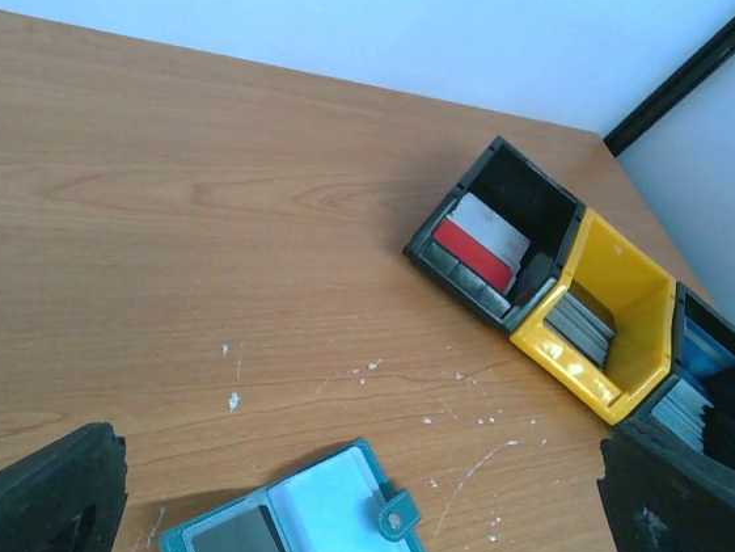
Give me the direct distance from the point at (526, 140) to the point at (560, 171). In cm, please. 6.5 centimeters
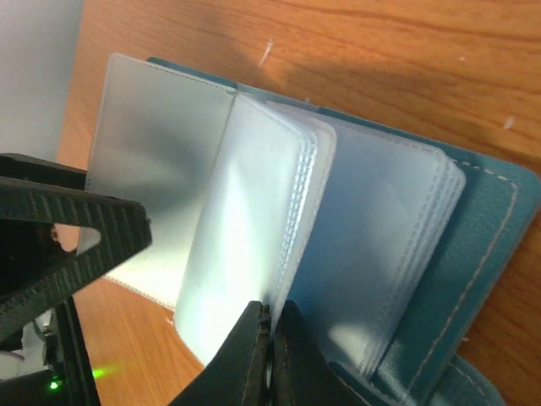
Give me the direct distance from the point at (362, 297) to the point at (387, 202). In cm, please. 2.7 centimeters
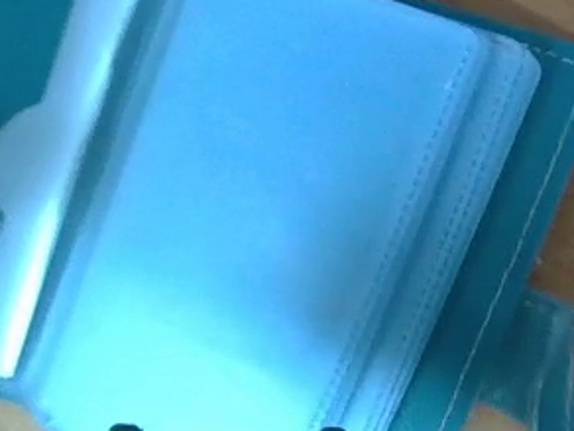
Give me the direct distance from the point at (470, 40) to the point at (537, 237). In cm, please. 3.5 centimeters
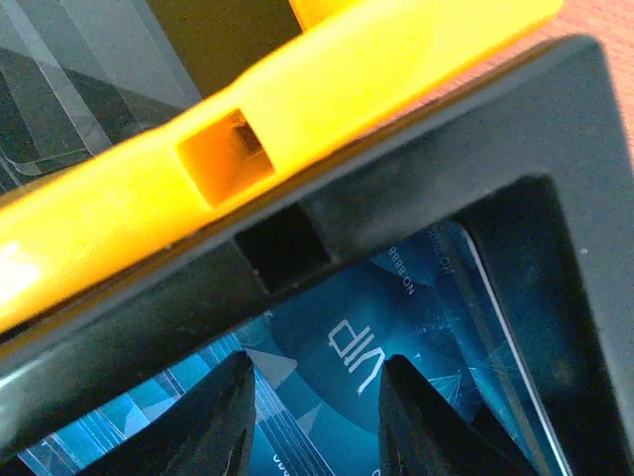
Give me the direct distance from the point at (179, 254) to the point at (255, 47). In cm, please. 8.1 centimeters
